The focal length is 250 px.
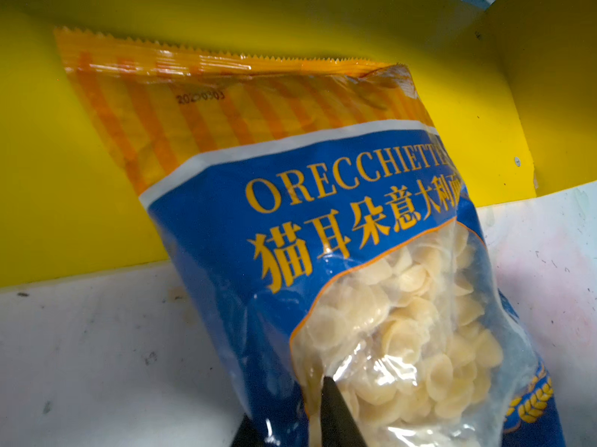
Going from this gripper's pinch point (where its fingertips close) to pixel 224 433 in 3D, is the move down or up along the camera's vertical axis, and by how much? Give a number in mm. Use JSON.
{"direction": "down", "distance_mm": 35}

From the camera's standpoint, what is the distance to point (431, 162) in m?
0.139

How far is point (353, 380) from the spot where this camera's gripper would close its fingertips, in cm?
2.9

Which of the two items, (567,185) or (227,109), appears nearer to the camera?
(227,109)

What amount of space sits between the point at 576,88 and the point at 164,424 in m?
0.382

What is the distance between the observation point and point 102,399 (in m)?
0.098

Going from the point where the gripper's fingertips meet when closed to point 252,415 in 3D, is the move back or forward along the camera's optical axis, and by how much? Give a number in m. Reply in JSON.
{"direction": "back", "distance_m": 0.022}

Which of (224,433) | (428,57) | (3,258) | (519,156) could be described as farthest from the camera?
(519,156)

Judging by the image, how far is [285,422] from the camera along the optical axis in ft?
0.241

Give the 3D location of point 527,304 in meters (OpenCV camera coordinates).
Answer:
(0.212, 0.070, 0.229)

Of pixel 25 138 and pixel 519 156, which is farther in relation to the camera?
pixel 519 156

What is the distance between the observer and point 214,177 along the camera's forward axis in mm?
90

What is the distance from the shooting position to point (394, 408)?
0.358 ft

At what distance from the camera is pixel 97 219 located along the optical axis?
4.00 inches

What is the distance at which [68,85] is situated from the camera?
0.106m

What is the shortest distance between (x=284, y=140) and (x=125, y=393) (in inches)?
4.77

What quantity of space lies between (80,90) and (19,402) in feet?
0.381

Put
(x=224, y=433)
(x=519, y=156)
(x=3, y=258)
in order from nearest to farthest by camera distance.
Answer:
(x=3, y=258) < (x=224, y=433) < (x=519, y=156)

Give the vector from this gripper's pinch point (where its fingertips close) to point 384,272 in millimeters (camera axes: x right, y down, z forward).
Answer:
(40, -37, 22)

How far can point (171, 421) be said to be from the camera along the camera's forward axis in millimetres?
105

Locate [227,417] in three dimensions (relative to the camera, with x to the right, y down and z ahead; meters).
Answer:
(-0.034, 0.088, 0.114)

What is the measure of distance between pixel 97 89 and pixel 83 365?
4.16 inches

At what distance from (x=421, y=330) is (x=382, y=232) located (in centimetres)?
5.1

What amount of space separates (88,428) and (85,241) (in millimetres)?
71

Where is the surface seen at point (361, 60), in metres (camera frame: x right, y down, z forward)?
(0.040, -0.097, 0.171)

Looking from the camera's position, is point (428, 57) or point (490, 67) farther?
point (490, 67)

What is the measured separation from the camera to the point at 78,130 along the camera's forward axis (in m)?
0.104
